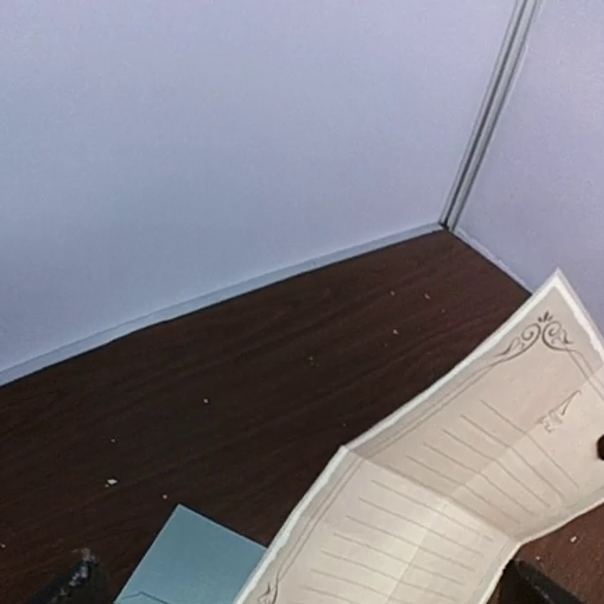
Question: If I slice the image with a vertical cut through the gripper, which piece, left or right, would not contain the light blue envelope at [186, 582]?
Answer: right

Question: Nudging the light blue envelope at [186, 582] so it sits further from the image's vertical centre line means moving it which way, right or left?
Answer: left

